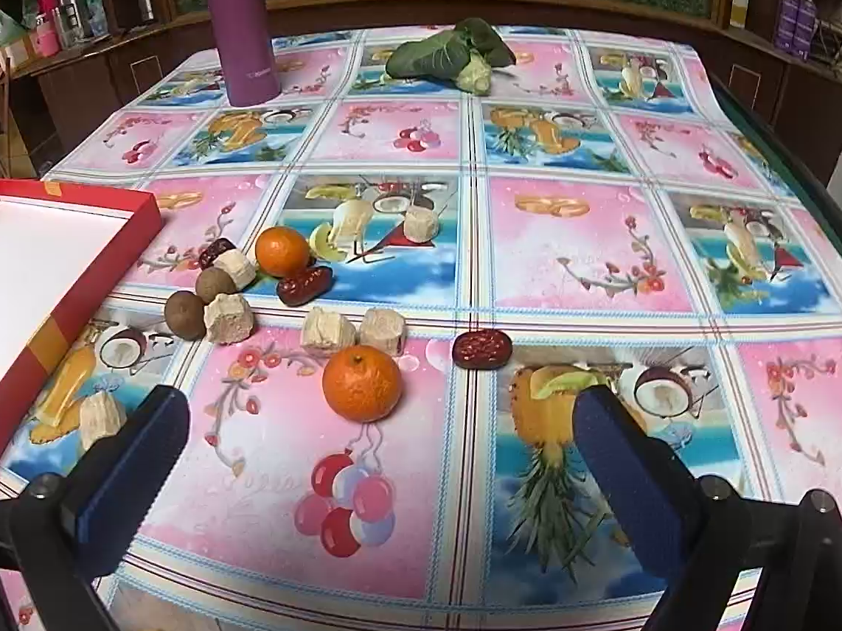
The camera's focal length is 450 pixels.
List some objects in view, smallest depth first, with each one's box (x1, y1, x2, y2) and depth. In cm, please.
- beige dried root cube: [79, 391, 125, 451], 17.1 cm
- dried red date: [452, 330, 513, 370], 20.0 cm
- beige dried root cube: [301, 306, 356, 354], 20.4 cm
- beige dried root cube: [359, 307, 406, 356], 21.3 cm
- beige dried root cube: [205, 293, 254, 344], 22.0 cm
- dried red date: [276, 265, 334, 307], 24.1 cm
- beige dried root cube: [213, 248, 257, 290], 24.9 cm
- beige dried root cube: [403, 205, 439, 243], 27.1 cm

